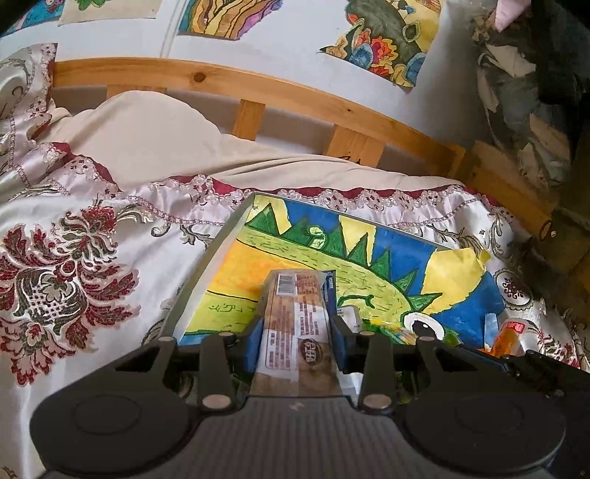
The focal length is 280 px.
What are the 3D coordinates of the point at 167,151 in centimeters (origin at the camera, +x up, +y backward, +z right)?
(14.8, -33.7, -18.5)

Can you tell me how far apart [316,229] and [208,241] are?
0.458 ft

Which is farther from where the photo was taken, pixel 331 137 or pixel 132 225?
pixel 331 137

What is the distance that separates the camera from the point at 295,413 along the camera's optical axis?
0.184ft

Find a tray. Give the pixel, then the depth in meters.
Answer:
(207, 265), 0.247 meters

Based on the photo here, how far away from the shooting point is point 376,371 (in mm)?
73

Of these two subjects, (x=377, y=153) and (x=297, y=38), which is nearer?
(x=297, y=38)

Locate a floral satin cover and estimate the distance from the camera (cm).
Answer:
[74, 265], 19.6 cm

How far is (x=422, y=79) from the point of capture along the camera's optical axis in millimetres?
493

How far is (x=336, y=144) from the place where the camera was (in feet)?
1.651

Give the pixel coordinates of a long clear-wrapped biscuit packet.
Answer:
[295, 324]

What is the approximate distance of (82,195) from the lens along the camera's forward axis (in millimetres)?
230

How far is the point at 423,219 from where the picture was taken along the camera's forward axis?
42.9 centimetres

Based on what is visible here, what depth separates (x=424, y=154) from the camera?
1.804 feet

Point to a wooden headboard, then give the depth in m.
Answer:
(258, 88), 0.413 m

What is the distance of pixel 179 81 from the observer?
0.369 metres

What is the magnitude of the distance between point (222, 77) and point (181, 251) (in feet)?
1.060

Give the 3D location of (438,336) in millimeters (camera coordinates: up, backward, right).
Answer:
(-88, -262, 154)

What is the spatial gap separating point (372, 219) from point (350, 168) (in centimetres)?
11.5

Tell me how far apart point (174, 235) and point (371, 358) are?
270 mm
